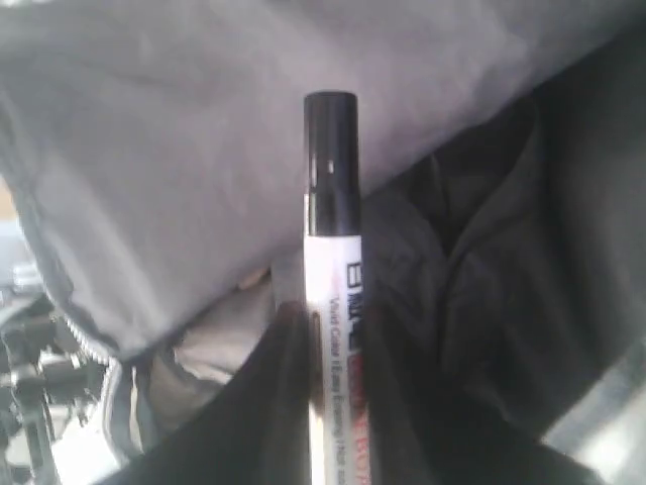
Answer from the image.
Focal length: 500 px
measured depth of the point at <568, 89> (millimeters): 182
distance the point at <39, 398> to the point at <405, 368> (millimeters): 999
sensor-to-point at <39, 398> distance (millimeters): 891
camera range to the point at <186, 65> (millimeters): 181
